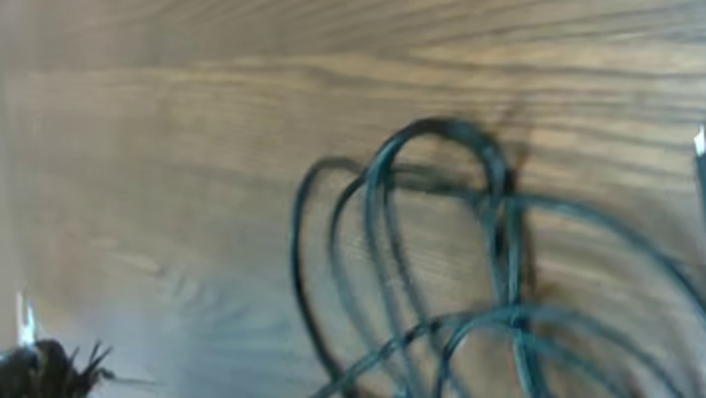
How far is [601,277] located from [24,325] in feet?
2.943

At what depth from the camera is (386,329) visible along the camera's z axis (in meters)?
0.340

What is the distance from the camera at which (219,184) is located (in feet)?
1.478

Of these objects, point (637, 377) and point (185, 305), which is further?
point (185, 305)

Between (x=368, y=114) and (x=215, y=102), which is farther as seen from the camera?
(x=215, y=102)

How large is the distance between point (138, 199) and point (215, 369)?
0.163 m

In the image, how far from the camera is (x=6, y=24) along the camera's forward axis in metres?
0.812

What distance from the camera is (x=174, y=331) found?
0.556 m

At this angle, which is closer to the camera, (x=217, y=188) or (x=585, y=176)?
(x=585, y=176)

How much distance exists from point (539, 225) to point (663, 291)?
0.052 meters

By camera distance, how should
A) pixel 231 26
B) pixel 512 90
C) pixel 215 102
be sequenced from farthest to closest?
pixel 215 102 → pixel 231 26 → pixel 512 90

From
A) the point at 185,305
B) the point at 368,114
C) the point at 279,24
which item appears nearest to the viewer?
the point at 368,114

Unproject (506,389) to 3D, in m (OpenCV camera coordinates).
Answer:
(0.067, 0.082, 0.283)

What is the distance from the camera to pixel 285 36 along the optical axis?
14.23 inches

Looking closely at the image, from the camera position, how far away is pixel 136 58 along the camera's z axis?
52.5 centimetres

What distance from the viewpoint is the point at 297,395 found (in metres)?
0.422

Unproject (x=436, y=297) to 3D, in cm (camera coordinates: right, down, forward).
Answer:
(4.0, 4.6, 30.7)

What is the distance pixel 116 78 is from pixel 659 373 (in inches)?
19.12

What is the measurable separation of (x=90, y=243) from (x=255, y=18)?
404 mm

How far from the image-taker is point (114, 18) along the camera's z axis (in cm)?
54.4

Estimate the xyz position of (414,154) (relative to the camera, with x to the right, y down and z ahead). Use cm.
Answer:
(2.9, -2.1, 29.9)

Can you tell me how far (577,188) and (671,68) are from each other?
0.185ft

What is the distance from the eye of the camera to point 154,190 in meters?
0.540
